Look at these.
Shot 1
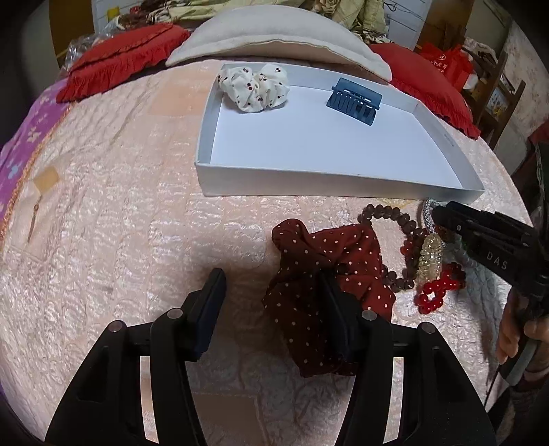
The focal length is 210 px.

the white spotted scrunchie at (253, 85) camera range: 7.1 in
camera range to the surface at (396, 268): 5.5 in
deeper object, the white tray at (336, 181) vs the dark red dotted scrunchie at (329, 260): the white tray
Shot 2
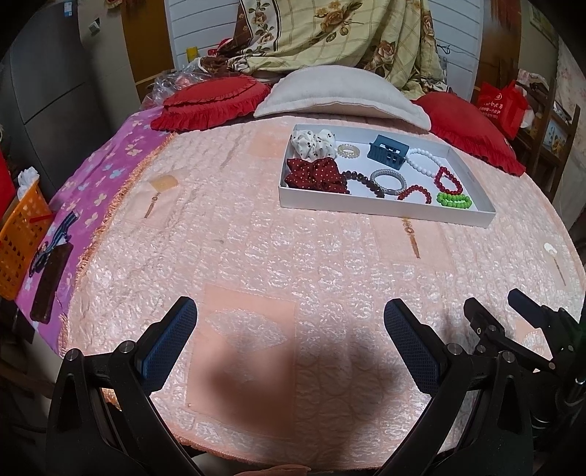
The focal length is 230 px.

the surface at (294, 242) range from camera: 10.1 in
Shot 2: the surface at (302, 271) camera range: 9.2 in
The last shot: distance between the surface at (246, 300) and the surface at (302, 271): 2.6 in
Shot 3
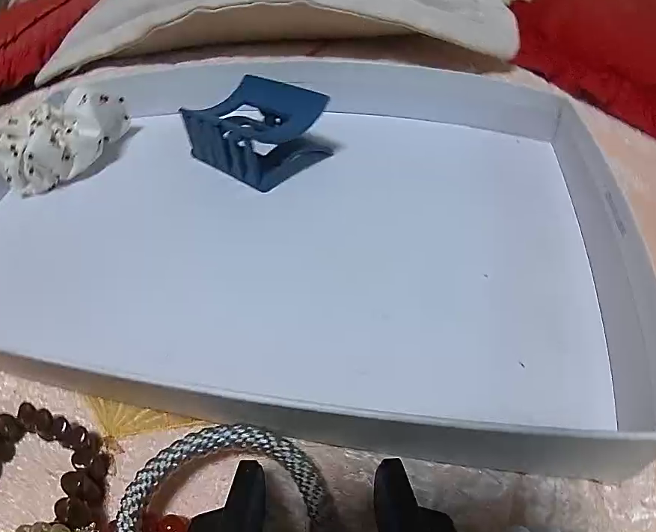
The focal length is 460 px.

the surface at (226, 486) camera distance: 4.6 in
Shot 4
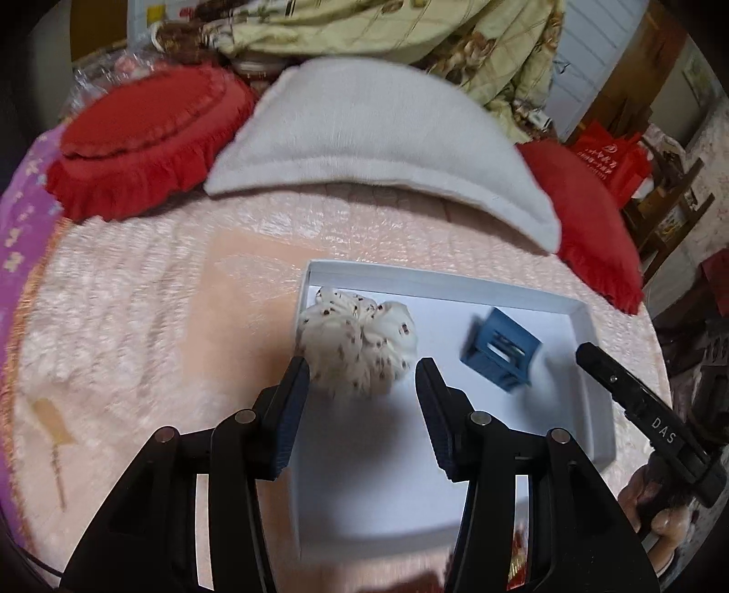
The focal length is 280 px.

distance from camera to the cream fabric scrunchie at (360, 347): 6.8 in
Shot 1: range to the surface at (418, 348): 2.1 in
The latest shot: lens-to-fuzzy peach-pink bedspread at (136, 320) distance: 6.9 in
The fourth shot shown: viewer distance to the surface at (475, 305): 10.2 in
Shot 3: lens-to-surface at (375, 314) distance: 6.2 in
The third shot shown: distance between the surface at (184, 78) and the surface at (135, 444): 9.1 in
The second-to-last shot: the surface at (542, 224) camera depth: 7.6 in
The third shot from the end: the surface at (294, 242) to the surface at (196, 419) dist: 8.4 in
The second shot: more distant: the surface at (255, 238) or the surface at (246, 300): the surface at (255, 238)
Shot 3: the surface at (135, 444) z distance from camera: 5.0 in
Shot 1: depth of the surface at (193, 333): 2.7 in
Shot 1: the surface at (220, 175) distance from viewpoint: 5.2 in
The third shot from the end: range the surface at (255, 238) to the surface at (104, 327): 8.7 in
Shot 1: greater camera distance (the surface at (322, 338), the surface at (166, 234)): the surface at (166, 234)
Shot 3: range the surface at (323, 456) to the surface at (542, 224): 5.6 in
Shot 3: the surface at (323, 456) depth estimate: 4.8 in
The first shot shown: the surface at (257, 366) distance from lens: 3.9 in
